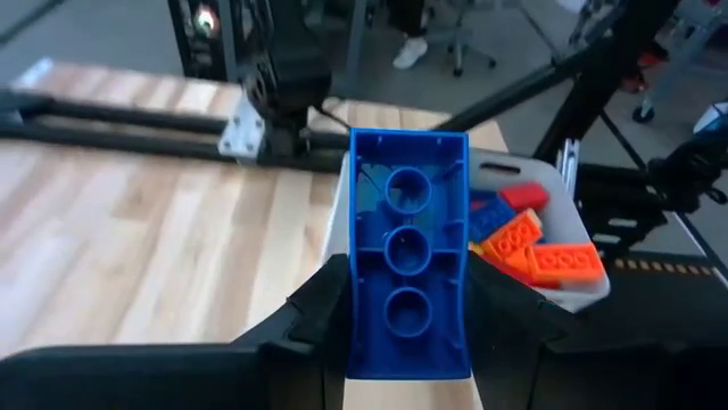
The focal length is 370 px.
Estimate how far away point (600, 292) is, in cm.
35.5
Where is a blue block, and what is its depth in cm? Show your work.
Pixel: (407, 205)
Edge pixels: (408, 378), (412, 131)
Size in the image = sqrt((412 - 408)^2 + (378 - 131)^2) = 247 px
True size ≈ 6.7 cm
Depth = focal length * true size / size in the image = 370 * 6.7 / 247 = 10.0 cm
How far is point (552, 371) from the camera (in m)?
0.057
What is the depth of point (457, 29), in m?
2.874
